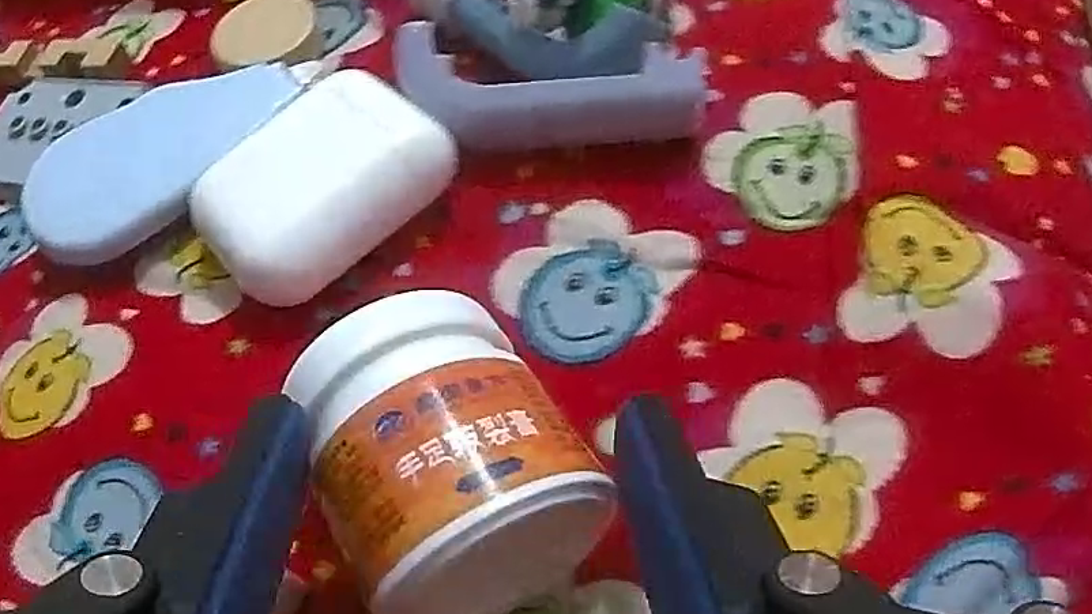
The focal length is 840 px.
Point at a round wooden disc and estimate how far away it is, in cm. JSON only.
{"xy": [262, 31], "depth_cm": 22.2}
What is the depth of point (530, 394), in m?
0.120
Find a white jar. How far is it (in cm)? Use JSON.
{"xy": [462, 466], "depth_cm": 10.7}
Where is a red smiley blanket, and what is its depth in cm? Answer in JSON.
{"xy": [876, 376], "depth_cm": 13.6}
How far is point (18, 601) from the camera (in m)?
0.141
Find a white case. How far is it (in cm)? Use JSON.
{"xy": [324, 183], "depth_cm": 17.2}
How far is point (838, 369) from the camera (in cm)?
14.1
